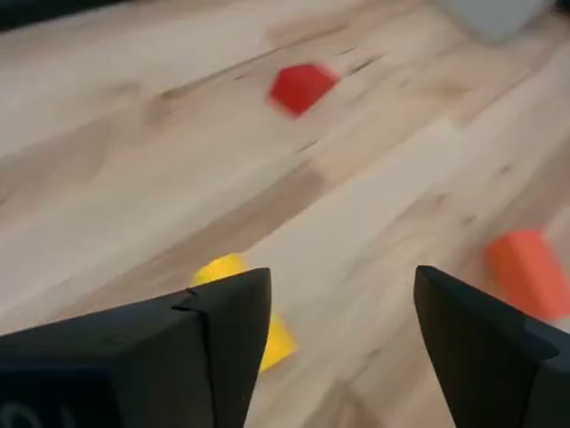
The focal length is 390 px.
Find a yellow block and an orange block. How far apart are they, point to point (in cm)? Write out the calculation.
Yellow block: at (228, 265), depth ≈ 20.5 cm
Orange block: at (521, 260), depth ≈ 25.7 cm
Difference in the image plane ≈ 18.6 cm
Depth difference = 25.7 − 20.5 = 5.2 cm
Total distance = √(difference in the image plane² + depth difference²) = √(18.6² + 5.2²) = 19.3 cm
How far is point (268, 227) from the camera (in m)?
0.249
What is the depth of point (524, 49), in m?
0.433
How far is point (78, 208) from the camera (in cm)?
22.3
